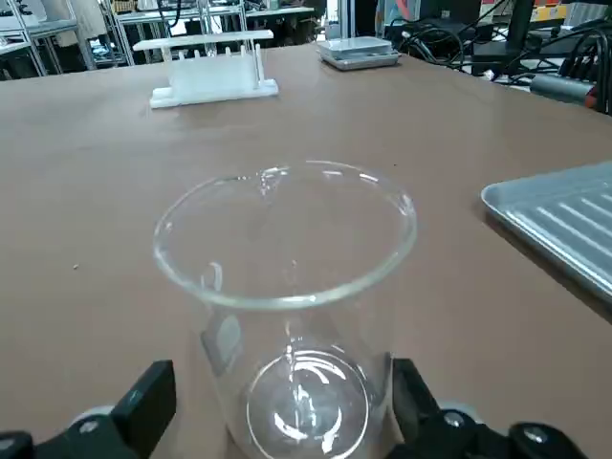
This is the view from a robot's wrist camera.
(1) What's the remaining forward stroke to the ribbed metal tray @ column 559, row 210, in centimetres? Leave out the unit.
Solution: 13.1
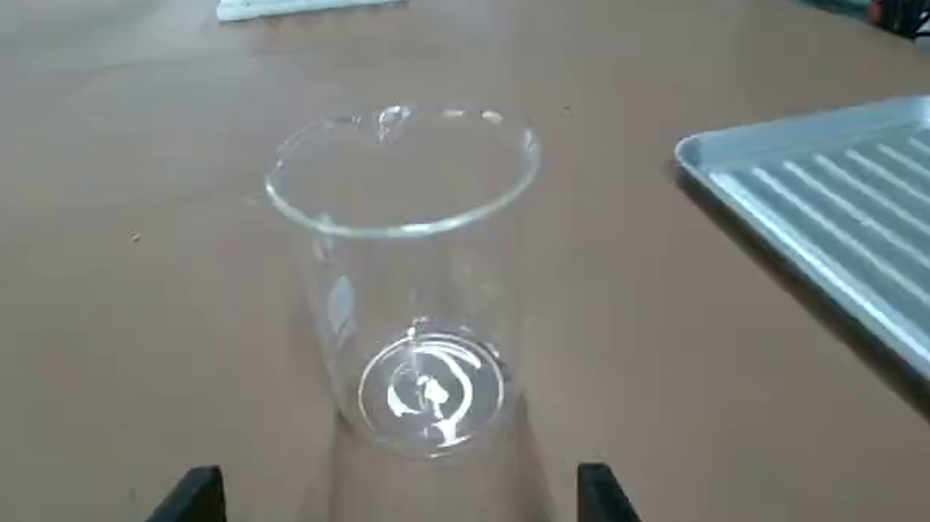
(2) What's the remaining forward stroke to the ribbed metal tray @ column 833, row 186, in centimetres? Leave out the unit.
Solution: 17.0
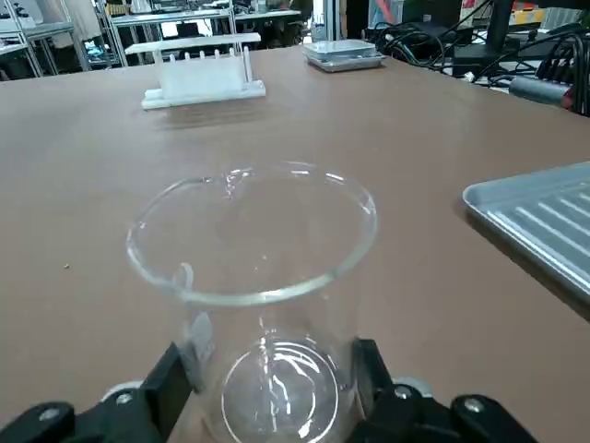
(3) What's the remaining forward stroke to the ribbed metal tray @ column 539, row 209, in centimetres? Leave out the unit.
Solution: 12.9
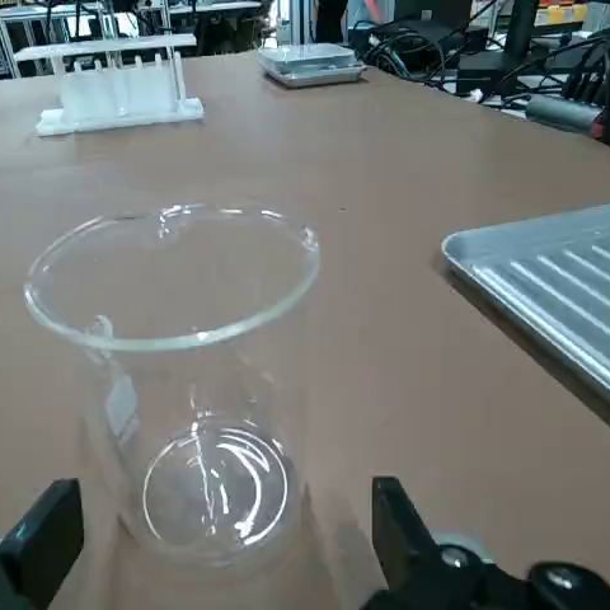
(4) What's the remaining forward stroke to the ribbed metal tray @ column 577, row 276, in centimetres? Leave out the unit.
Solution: 14.2
